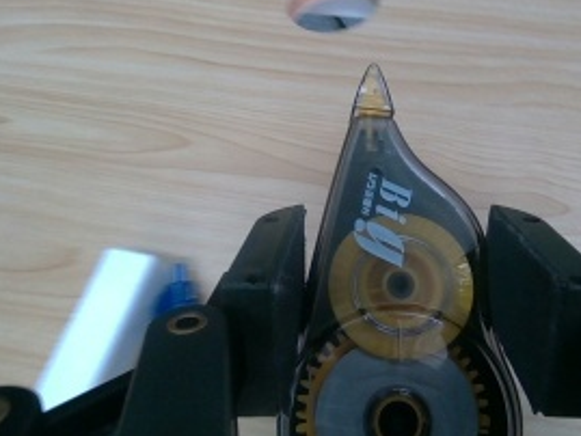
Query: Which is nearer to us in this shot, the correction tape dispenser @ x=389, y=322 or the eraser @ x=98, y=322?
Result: The correction tape dispenser
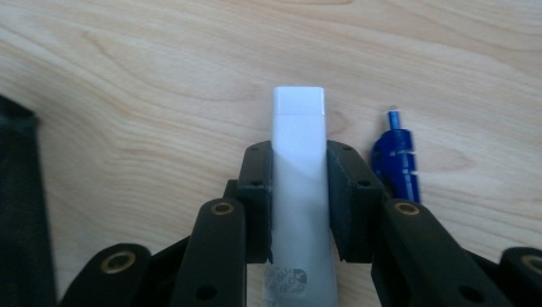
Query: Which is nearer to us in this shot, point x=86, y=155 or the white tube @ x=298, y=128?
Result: The white tube @ x=298, y=128
